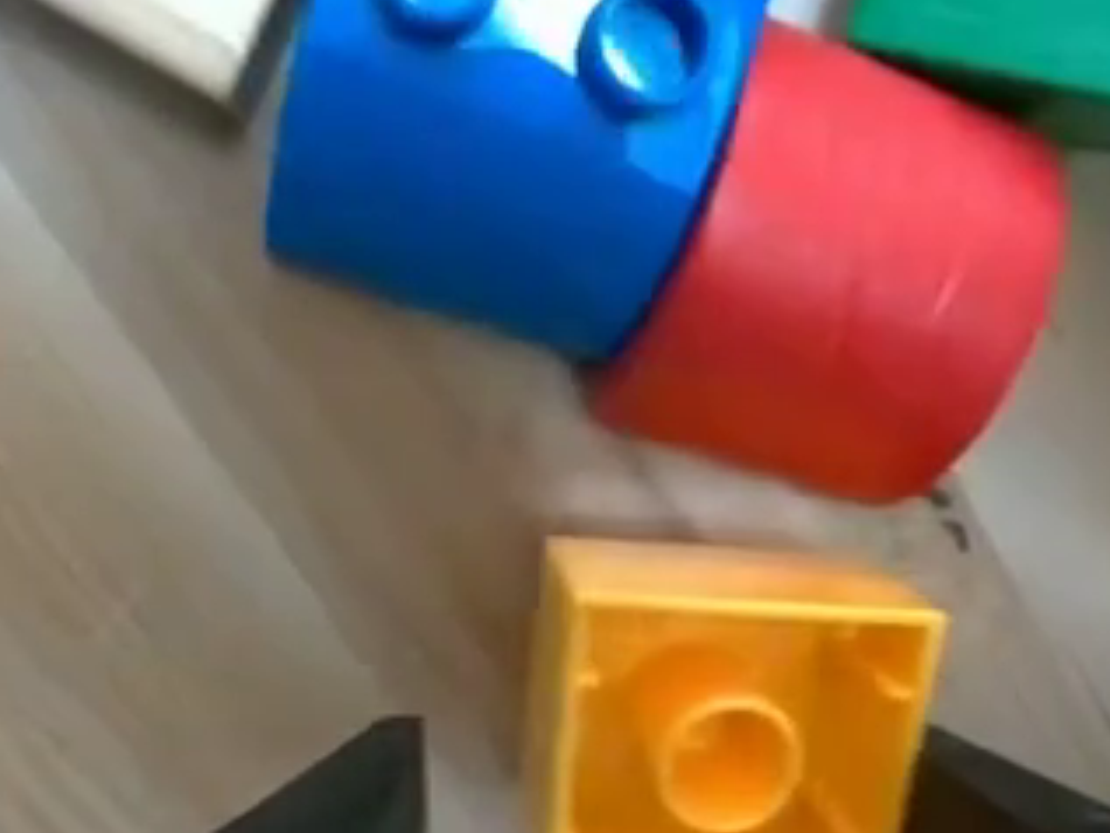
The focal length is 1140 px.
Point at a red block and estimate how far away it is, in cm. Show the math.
Position in the image: (856, 271)
Endpoints: (762, 472), (946, 94)
Span in the image = √((946 - 762)² + (472 - 94)²) = 420 px
True span ≈ 3.4 cm
Depth = focal length · true span / span in the image = 1140 · 3.4 / 420 = 9.2 cm
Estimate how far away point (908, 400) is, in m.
0.094
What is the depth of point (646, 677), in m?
0.097
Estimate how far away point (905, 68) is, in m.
0.097
